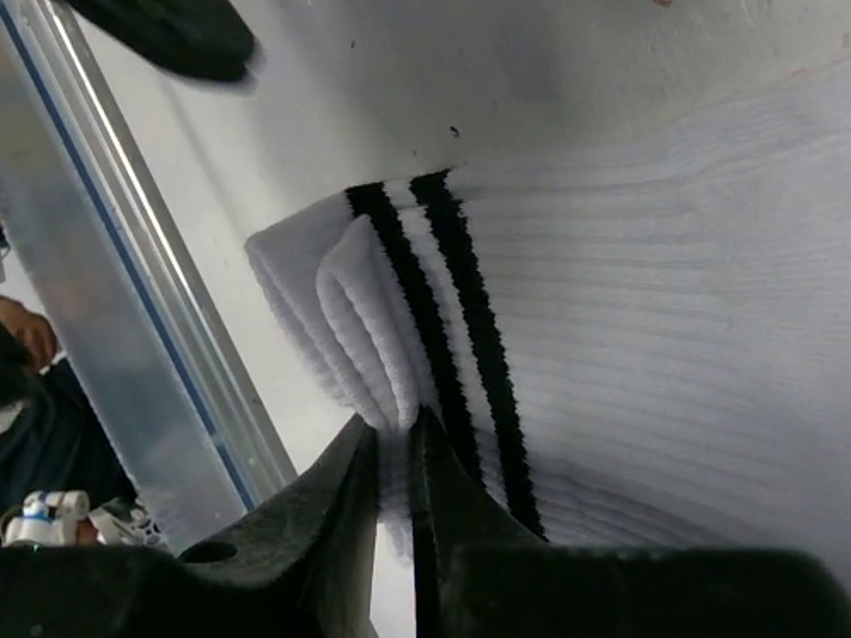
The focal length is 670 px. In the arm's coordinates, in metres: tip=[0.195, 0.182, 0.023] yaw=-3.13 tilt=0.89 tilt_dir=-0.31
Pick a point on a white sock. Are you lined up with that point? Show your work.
White sock: at (676, 336)
Going straight down, the gripper lands at: (440, 400)
Gap right in the picture ≈ 0.052 m
Gap up in the picture ≈ 0.046 m
Picture right, in the arm's axes = (cos(yaw), sin(yaw)) = (cos(-3.13), sin(-3.13)) = (-1.000, -0.012)
Picture up, in the arm's axes = (-sin(yaw), cos(yaw)) = (0.012, -1.000)
Move = gap right × picture right + gap up × picture up = 0.052 × (-1.000, -0.012) + 0.046 × (0.012, -1.000) = (-0.051, -0.047) m
New position = tip + move = (0.195, 0.182) + (-0.051, -0.047) = (0.144, 0.135) m
Distance to move = √((-0.051)² + (-0.047)²) = 0.069 m
Lined up (within 0.02 m)? 0.069 ≥ 0.02, so no
